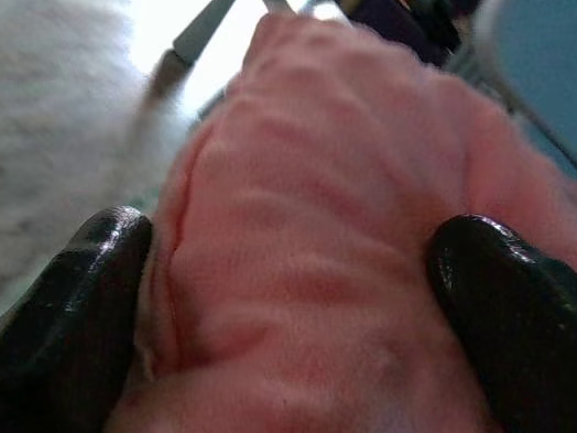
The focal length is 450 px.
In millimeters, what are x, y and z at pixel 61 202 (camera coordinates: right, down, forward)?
(-299, -18, 576)

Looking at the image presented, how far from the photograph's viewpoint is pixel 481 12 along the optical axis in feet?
0.716

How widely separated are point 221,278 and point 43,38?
33.60 inches

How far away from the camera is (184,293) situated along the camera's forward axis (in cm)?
8.4

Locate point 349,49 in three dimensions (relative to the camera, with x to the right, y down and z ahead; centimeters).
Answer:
(1.8, -5.0, 13.3)

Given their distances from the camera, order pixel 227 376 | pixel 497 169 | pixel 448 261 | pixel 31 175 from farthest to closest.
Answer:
pixel 31 175
pixel 497 169
pixel 448 261
pixel 227 376

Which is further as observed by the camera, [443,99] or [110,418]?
[443,99]

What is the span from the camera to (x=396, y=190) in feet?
0.349

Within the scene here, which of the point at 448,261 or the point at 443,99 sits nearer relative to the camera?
the point at 448,261

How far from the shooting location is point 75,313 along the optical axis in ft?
0.202

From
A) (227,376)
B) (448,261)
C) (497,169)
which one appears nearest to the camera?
(227,376)

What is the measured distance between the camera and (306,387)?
0.065 metres

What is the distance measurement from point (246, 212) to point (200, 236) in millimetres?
10

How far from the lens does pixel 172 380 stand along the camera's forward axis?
73 mm

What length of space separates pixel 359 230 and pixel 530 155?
0.058 m

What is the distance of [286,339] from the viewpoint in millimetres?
71

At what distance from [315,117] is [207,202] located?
0.116 ft

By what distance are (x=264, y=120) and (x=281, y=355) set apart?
5.9 cm

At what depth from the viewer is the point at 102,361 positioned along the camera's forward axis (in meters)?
0.069

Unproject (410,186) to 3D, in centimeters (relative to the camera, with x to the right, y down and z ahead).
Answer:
(2.9, -0.7, 10.9)

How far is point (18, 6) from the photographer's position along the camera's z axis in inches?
30.00

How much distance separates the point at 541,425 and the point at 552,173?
7.1cm

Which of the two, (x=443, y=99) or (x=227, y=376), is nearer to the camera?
(x=227, y=376)
